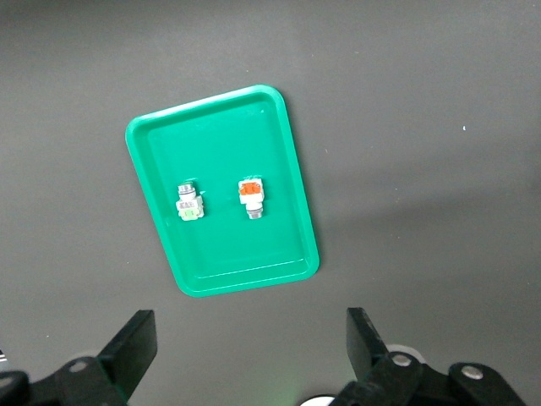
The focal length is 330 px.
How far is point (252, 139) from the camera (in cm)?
53.5
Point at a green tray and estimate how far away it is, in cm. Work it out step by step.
Pixel: (216, 141)
Edge pixels: (200, 101), (246, 289)
Size in the image = sqrt((246 - 200)^2 + (289 - 101)^2) = 194 px
Actual size ≈ 32.9 cm
Distance = focal length * actual size / size in the image = 330 * 32.9 / 194 = 56.0 cm
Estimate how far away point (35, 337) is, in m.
0.70
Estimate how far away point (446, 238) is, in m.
0.56
